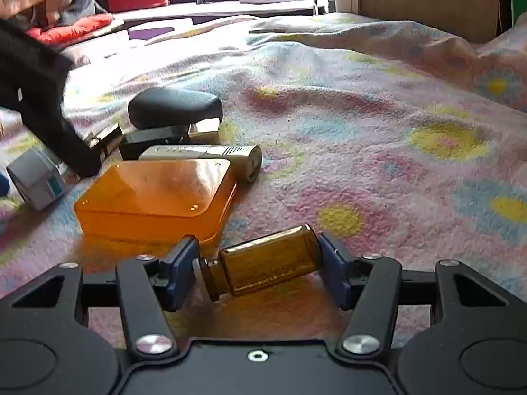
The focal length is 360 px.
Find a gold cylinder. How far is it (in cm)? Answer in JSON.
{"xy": [273, 259], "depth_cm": 12.5}
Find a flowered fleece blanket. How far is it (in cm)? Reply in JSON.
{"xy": [418, 143], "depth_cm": 23.3}
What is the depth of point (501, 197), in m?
0.169
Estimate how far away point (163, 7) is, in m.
1.863
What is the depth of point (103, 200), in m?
0.184
